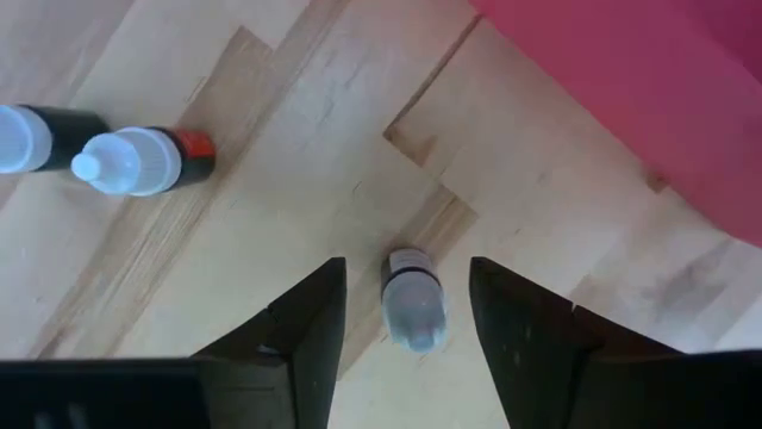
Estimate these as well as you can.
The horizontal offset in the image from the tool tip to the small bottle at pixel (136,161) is seven centimetres left.
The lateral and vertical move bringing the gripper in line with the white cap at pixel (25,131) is ten centimetres left and four centimetres up.
